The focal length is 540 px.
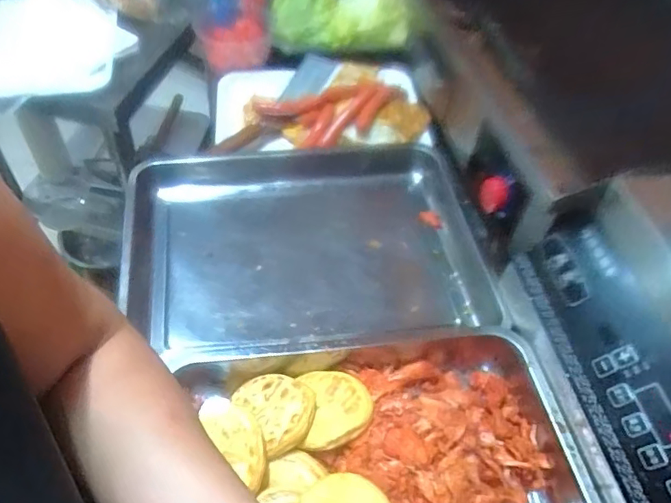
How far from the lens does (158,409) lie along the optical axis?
32.9 centimetres

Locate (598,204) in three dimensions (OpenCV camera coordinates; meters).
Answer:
(0.273, -0.046, 0.603)

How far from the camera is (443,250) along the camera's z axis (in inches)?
31.44

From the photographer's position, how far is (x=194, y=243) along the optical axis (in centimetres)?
74.6

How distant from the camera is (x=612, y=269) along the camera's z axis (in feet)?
1.876

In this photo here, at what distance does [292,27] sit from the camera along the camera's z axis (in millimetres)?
1314

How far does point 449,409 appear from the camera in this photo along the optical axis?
0.559 meters

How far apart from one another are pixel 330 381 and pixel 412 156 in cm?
46.1

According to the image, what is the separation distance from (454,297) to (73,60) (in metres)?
1.050

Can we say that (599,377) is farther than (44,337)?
Yes

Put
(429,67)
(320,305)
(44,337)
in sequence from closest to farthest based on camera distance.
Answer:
(44,337) → (320,305) → (429,67)

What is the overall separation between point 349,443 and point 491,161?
1.514 ft

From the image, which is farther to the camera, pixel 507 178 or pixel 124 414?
pixel 507 178

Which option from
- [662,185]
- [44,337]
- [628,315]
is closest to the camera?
[44,337]

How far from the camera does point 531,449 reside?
54.2cm

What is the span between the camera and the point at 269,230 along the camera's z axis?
78.8 centimetres

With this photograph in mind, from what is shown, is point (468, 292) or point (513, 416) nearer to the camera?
point (513, 416)

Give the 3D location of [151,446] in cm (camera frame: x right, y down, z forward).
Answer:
(-11.2, 11.9, 31.1)

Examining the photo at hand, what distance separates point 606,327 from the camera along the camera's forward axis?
1.789ft

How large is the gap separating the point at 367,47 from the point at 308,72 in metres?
0.133

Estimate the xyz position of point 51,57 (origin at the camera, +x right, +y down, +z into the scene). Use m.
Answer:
(-0.679, -0.460, 1.284)

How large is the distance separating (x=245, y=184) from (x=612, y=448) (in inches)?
23.94

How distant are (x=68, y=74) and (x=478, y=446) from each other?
120.2 centimetres
